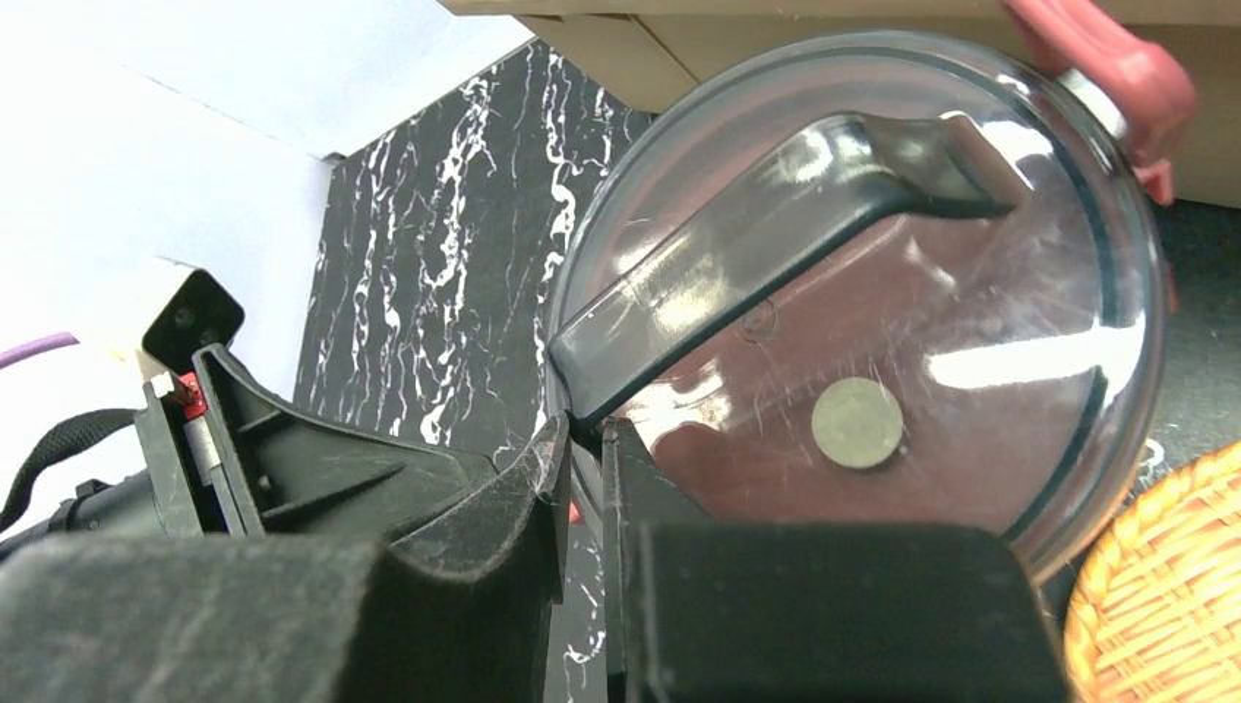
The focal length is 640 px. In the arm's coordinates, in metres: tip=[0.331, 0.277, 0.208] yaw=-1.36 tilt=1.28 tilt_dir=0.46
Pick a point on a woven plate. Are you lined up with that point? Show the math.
Woven plate: pixel (1152, 629)
Where the gripper would land if lowered straight down: (867, 497)
Offset right in the image: about 0.095 m
Offset up in the image: about -0.052 m
Image right, in the arm's axes = (cos(yaw), sin(yaw)) = (cos(-1.36), sin(-1.36)) = (0.209, -0.978)
Image up, in the arm's axes = (-sin(yaw), cos(yaw)) = (0.978, 0.209)
Move = offset right * image right + offset up * image up = 0.095 * (0.209, -0.978) + (-0.052) * (0.978, 0.209) = (-0.031, -0.104) m
Target = tip + move = (0.331, 0.277) + (-0.031, -0.104) = (0.300, 0.173) m
Distance to move = sqrt((-0.031)^2 + (-0.104)^2) = 0.109 m
Lined up (within 0.02 m)? 0.109 >= 0.02, so no
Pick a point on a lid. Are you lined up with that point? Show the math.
Lid: pixel (859, 299)
Where the gripper would land if lowered straight down: (867, 497)
Offset right in the image: about 0.059 m
Offset up in the image: about 0.025 m
Image right, in the arm's axes = (cos(yaw), sin(yaw)) = (cos(-1.36), sin(-1.36)) = (0.209, -0.978)
Image up, in the arm's axes = (-sin(yaw), cos(yaw)) = (0.978, 0.209)
Move = offset right * image right + offset up * image up = 0.059 * (0.209, -0.978) + 0.025 * (0.978, 0.209) = (0.037, -0.052) m
Target = tip + move = (0.331, 0.277) + (0.037, -0.052) = (0.368, 0.225) m
Distance to move = sqrt(0.037^2 + (-0.052)^2) = 0.064 m
Lined up (within 0.02 m)? 0.064 >= 0.02, so no
